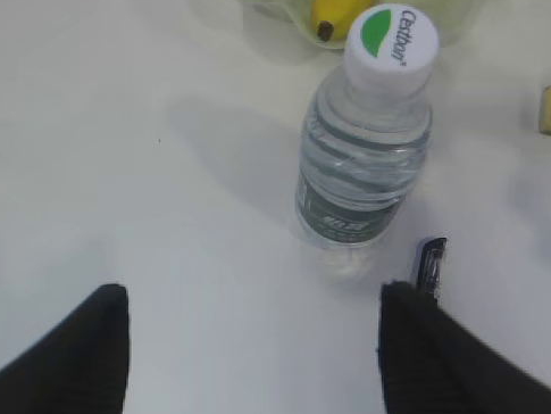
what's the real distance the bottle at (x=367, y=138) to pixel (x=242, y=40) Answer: 21.4 centimeters.
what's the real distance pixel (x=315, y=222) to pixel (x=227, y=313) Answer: 7.8 centimeters.
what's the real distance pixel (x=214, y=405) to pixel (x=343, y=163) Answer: 16.3 centimeters.
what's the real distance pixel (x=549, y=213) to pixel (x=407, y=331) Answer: 30.3 centimeters.
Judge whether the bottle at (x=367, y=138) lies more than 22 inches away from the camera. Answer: No.
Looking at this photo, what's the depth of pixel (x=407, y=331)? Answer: 10.3 centimeters.
